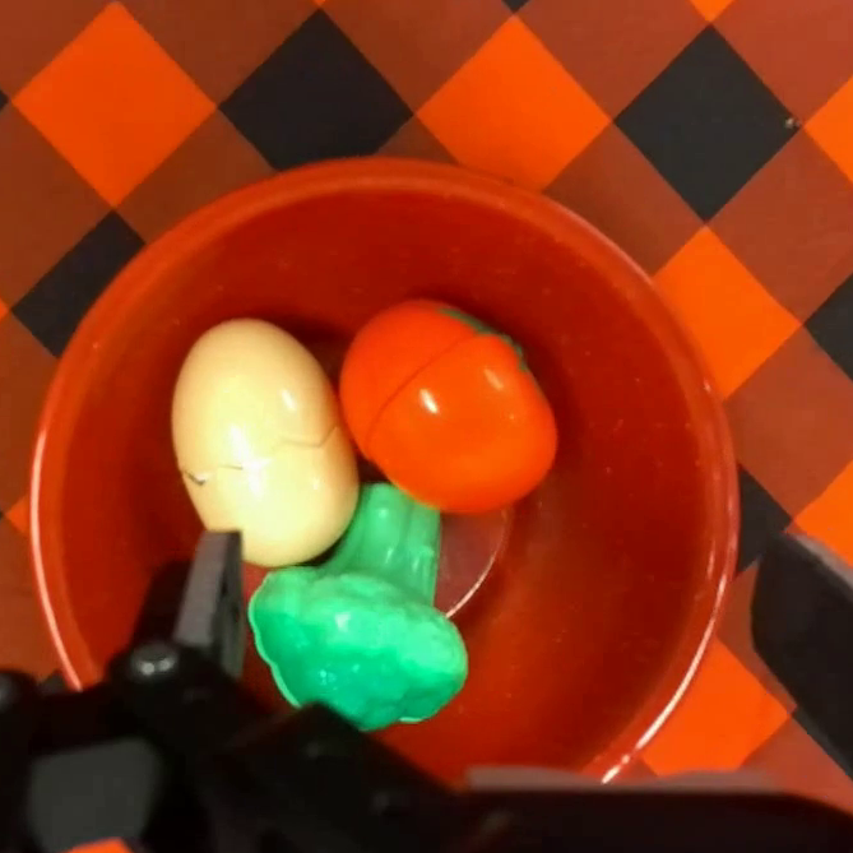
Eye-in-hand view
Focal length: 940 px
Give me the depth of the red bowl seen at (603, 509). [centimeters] 24.6 cm.
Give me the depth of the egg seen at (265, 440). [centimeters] 22.7 cm.
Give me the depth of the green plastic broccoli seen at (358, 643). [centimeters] 21.4 cm.
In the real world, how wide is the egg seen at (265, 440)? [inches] 1.7 in.
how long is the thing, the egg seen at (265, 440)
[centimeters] 6.4 cm.
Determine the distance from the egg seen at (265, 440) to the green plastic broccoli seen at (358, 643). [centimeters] 5.3 cm.
